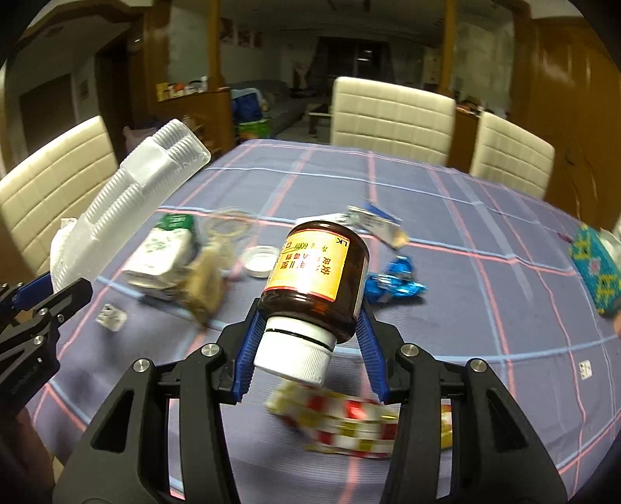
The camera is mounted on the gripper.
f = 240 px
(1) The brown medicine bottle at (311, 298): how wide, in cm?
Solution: Approximately 4.0 centimetres
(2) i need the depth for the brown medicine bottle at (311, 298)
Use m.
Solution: Approximately 0.086 metres
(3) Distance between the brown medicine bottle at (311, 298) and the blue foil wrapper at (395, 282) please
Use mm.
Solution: Approximately 155 millimetres
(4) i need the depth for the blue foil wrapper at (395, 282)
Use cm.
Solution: Approximately 21.7 centimetres
